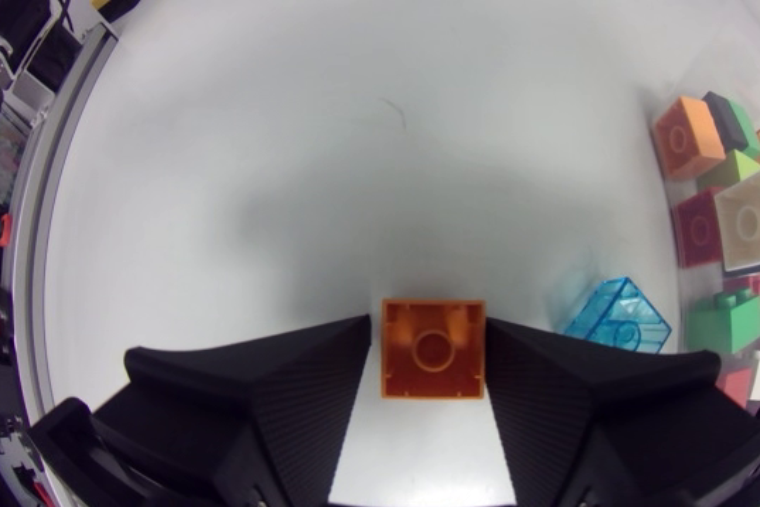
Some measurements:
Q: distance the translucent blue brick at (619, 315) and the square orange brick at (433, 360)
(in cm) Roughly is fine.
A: About 7 cm
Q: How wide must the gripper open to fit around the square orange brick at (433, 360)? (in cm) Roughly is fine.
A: About 4 cm
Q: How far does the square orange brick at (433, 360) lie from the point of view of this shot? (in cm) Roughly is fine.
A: About 11 cm
